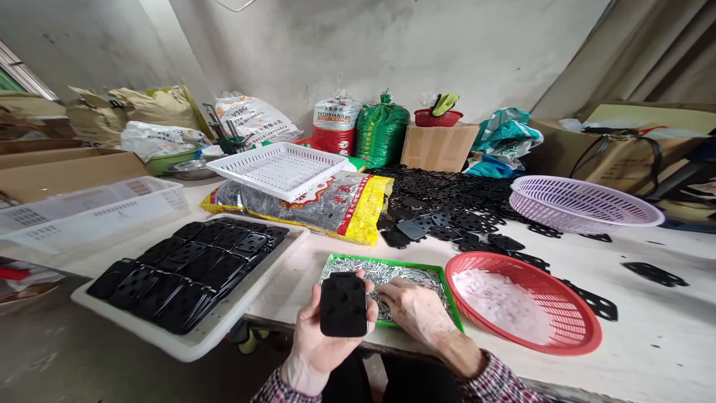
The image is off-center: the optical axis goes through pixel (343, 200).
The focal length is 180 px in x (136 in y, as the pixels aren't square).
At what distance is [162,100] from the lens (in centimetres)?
116.2

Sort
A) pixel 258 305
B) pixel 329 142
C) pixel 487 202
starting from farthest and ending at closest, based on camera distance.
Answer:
pixel 329 142 → pixel 487 202 → pixel 258 305

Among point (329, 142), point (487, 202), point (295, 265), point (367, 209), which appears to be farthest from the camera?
point (329, 142)

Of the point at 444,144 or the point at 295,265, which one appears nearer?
the point at 295,265

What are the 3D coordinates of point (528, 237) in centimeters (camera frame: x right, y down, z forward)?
(53.6, 14.2, 51.2)

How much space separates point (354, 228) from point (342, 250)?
86 mm

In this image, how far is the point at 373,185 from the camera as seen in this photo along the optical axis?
0.566 metres

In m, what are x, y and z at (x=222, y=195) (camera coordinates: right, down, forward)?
(-0.406, -0.021, 0.588)

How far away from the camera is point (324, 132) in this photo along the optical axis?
1.102 metres

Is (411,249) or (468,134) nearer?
(411,249)

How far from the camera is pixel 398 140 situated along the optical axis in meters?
1.036

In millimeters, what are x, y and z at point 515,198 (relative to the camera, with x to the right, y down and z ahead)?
(585, -8, 604)

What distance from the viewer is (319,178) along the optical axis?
0.574 metres

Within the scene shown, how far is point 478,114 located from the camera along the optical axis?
1.065 meters

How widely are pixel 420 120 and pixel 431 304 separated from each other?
3.248 feet

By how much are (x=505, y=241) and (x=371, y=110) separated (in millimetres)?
1026

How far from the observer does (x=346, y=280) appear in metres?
0.240

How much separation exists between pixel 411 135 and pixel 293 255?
872 millimetres

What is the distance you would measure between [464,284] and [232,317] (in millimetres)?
434

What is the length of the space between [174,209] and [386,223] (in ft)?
2.657

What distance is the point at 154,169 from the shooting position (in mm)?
1053

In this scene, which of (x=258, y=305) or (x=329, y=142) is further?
(x=329, y=142)

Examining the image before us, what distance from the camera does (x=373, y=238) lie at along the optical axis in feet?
1.469
